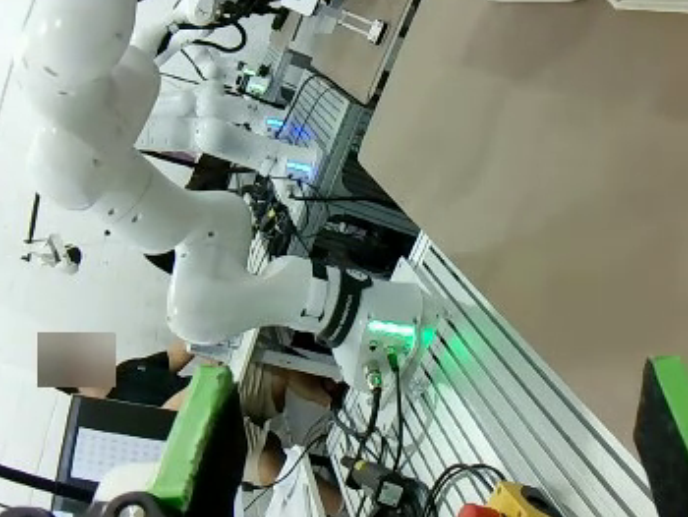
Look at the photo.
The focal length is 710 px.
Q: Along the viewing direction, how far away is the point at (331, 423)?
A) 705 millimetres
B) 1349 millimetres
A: B
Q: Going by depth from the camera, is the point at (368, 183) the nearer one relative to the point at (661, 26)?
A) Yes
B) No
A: B
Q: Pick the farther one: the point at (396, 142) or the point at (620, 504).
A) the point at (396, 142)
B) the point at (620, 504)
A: A
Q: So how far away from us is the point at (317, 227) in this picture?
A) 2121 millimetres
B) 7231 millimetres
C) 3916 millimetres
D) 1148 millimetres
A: A
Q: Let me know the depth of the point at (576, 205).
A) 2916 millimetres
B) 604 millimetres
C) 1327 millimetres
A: B
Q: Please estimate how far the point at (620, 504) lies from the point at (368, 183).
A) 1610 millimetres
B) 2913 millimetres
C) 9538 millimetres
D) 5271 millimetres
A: A
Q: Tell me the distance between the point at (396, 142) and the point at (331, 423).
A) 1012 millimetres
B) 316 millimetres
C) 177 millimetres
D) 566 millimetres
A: D
